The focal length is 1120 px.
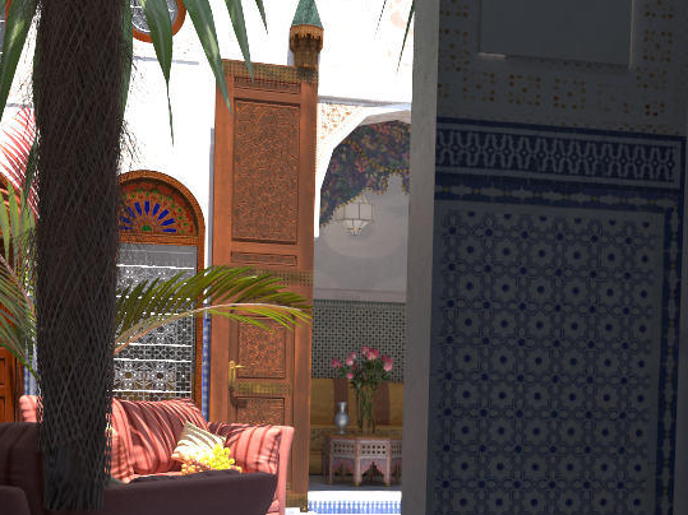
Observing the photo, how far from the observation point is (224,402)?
617 cm

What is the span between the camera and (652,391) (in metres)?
1.84

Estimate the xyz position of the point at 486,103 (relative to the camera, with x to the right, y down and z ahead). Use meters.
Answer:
(0.23, -0.24, 1.83)

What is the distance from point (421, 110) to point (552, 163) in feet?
0.83

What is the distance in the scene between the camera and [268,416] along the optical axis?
6.25 metres

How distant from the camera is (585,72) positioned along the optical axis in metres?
1.87

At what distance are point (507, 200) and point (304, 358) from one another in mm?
4575

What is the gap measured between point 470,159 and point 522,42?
0.68 ft

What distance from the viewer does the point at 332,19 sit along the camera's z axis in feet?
21.7

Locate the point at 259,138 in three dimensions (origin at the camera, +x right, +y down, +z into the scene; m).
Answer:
(-0.47, -0.65, 6.39)

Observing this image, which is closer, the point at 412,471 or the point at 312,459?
the point at 412,471

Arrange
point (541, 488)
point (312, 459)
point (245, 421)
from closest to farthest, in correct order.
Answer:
point (541, 488) < point (245, 421) < point (312, 459)

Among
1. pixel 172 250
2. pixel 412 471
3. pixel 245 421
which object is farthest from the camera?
pixel 172 250

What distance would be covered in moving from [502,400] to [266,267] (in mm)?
4583

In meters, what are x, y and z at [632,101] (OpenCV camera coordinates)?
(0.47, -0.25, 1.88)

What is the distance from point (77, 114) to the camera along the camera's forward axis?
6.80ft

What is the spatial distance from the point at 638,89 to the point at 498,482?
27.0 inches

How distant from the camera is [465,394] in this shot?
5.83ft

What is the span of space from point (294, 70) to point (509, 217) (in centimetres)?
478

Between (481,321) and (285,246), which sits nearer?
(481,321)

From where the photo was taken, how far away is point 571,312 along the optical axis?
5.99 ft

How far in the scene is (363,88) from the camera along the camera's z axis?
21.7 feet

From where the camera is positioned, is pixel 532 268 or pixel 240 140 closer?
pixel 532 268
